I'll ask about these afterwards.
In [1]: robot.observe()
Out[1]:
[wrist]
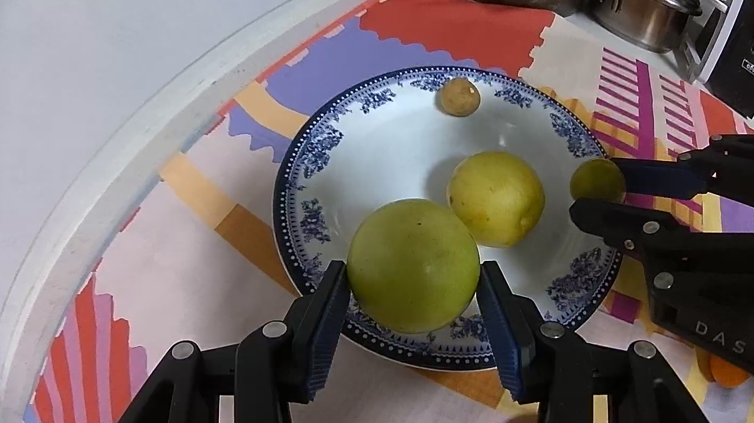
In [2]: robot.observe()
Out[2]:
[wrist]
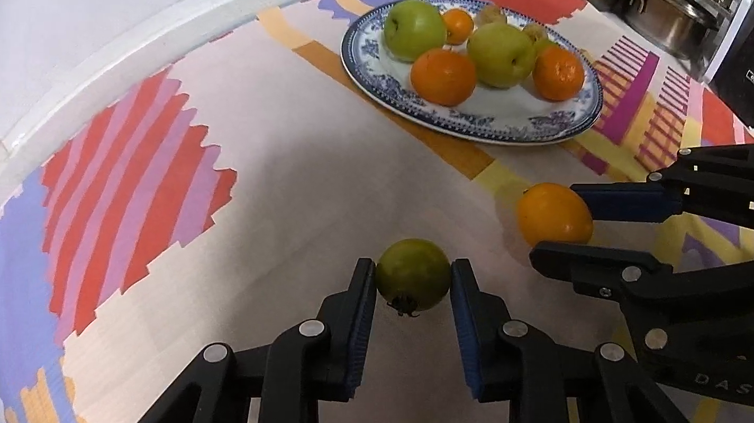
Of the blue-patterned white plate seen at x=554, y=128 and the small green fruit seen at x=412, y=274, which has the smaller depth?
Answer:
The small green fruit
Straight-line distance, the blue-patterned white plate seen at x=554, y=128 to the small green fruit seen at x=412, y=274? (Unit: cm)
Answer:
14.3 cm
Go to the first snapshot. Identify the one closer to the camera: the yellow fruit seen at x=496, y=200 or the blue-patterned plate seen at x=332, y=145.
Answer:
The yellow fruit
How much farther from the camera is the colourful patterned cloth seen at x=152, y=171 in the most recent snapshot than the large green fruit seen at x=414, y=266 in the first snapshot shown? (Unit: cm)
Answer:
7.9 cm
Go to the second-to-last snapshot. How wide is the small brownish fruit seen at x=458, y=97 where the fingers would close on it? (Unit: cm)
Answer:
3.2 cm
